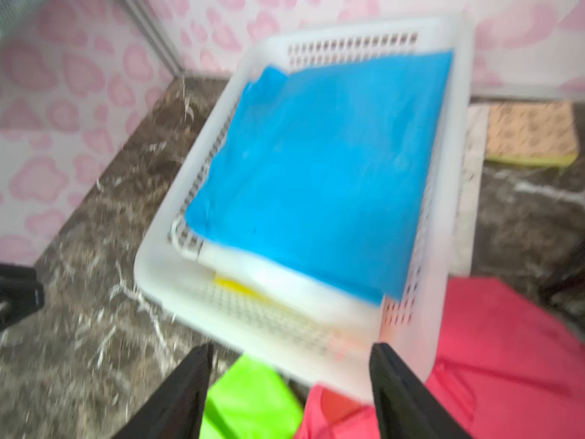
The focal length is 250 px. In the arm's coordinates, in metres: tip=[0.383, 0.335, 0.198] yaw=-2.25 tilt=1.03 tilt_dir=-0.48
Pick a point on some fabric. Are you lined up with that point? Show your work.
Fabric: pixel (308, 195)
Where the gripper would land if it went straight down: (323, 367)
Offset right in the picture: about -0.004 m
Offset up in the picture: about 0.124 m
Picture right, in the arm's axes = (cos(yaw), sin(yaw)) = (cos(-2.25), sin(-2.25)) = (-0.628, -0.778)
Picture up, in the arm's axes = (-sin(yaw), cos(yaw)) = (0.778, -0.628)
Move = offset right * picture right + offset up * picture up = -0.004 * (-0.628, -0.778) + 0.124 * (0.778, -0.628) = (0.099, -0.075) m
Target = tip + move = (0.383, 0.335) + (0.099, -0.075) = (0.482, 0.260) m
Length of the move = sqrt(0.099^2 + (-0.075)^2) = 0.124 m
Lined up (within 0.02 m)? 0.124 >= 0.02, so no
